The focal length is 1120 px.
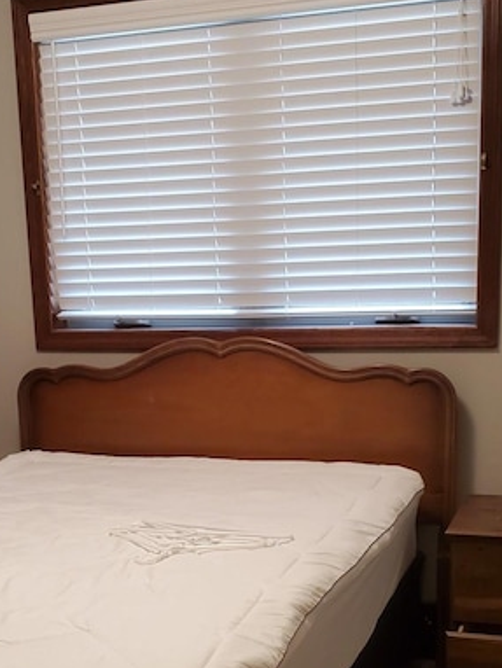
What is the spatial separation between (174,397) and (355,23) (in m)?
1.24

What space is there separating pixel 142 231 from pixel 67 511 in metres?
1.16

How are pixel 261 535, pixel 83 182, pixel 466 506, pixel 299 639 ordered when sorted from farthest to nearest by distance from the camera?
pixel 83 182, pixel 466 506, pixel 261 535, pixel 299 639

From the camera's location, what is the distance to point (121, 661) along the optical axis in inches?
71.6

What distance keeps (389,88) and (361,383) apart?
864 mm

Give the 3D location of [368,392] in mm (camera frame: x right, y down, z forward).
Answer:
(354, 181, 3436)

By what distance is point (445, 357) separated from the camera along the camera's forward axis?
341 centimetres

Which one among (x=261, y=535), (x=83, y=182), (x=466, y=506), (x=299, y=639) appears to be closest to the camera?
(x=299, y=639)

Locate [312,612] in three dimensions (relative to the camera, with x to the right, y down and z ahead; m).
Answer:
(0.12, 0.55, 2.16)

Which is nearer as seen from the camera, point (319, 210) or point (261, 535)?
point (261, 535)

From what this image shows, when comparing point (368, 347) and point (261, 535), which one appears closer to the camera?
point (261, 535)

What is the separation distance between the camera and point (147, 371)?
3656 millimetres

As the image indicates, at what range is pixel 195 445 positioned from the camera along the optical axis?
11.8 feet

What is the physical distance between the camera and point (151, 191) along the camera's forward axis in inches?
146

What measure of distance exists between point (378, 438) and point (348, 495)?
1.54ft

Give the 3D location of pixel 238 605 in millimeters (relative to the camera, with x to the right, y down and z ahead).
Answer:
(-22, 518, 2096)

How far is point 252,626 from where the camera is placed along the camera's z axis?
1.99 meters

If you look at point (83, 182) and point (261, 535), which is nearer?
point (261, 535)

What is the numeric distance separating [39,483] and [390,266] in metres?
1.25

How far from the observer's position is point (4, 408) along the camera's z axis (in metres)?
3.91

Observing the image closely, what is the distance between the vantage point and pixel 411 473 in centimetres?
329

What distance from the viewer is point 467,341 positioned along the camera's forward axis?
133 inches

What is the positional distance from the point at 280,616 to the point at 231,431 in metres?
1.53
